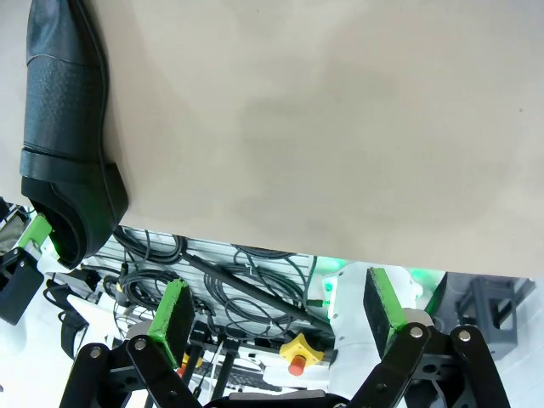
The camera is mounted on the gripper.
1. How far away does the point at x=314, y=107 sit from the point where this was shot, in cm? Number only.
20.5
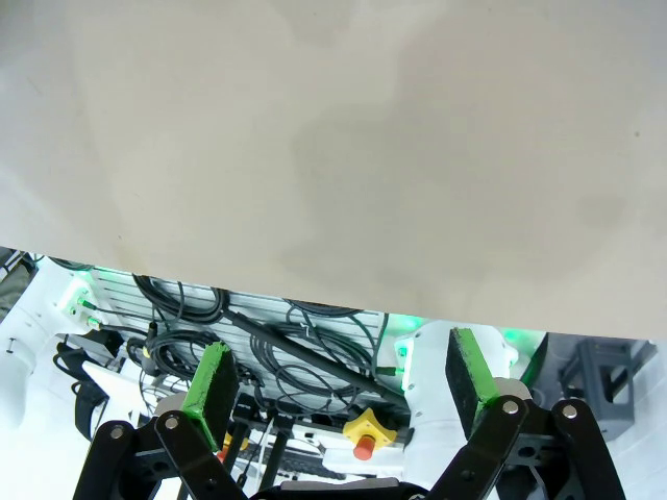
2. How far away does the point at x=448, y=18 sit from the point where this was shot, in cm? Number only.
15.3
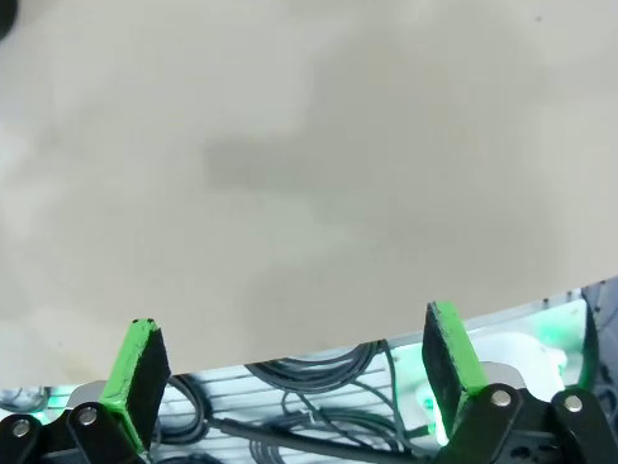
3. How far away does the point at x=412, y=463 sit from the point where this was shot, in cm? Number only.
57.4
